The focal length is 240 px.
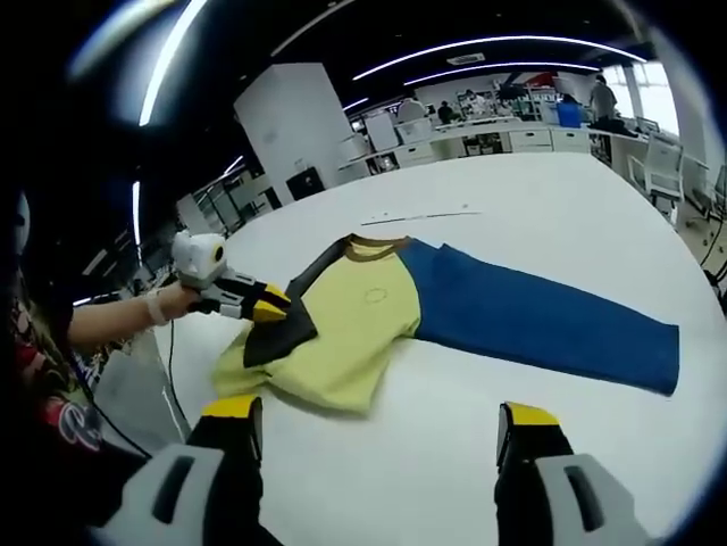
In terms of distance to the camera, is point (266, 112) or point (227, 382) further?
point (266, 112)

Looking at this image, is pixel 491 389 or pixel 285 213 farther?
pixel 285 213

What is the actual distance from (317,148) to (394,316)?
3019 mm

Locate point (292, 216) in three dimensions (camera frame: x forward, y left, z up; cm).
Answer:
(105.6, 39.9, 35.3)

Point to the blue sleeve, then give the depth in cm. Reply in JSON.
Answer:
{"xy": [545, 325], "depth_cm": 19.2}

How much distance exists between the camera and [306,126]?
95.60 inches

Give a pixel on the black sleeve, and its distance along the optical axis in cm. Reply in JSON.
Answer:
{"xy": [284, 330], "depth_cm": 30.3}

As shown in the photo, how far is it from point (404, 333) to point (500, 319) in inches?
4.05

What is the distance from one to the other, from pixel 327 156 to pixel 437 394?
3.096 metres

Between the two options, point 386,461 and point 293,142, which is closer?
point 386,461

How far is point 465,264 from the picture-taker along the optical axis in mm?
304

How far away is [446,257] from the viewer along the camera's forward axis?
1.062ft

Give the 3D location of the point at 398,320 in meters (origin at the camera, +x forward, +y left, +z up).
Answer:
(0.263, -0.024, -0.033)

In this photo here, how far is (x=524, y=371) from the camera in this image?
0.171 m

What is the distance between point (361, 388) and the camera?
0.675 feet

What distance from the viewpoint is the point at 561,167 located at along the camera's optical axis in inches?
19.58

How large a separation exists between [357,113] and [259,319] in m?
5.967

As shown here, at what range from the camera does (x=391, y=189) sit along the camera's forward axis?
775 millimetres

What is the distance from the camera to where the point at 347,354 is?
0.236 m
